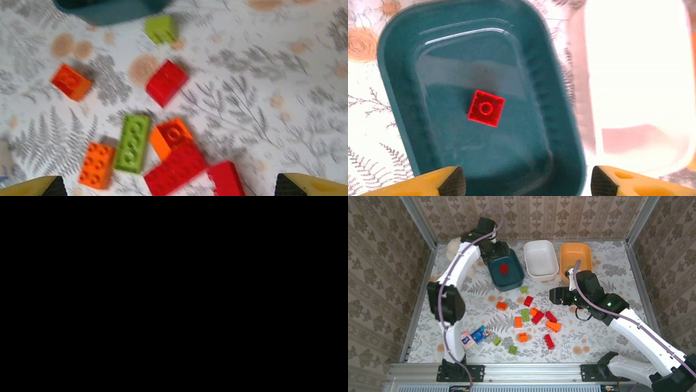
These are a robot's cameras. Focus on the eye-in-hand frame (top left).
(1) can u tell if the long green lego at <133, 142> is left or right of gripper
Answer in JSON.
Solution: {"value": "left"}
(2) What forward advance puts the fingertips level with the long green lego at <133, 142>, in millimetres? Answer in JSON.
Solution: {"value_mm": 207}
